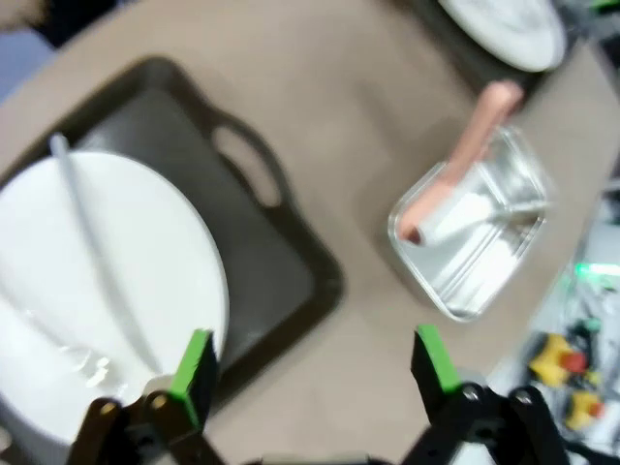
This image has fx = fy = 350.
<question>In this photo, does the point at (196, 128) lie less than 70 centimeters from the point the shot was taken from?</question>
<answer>Yes.</answer>
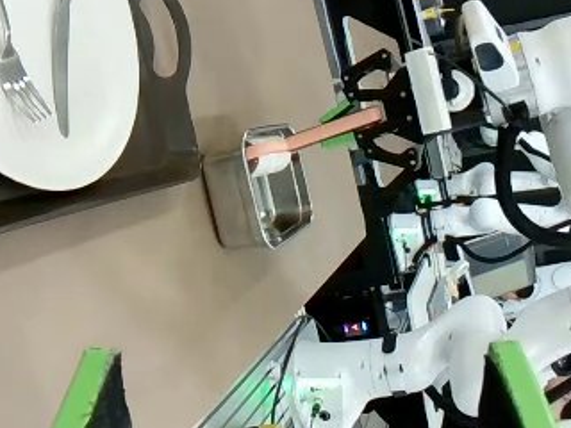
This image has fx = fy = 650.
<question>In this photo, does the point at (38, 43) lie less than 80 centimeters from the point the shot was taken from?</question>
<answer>Yes.</answer>
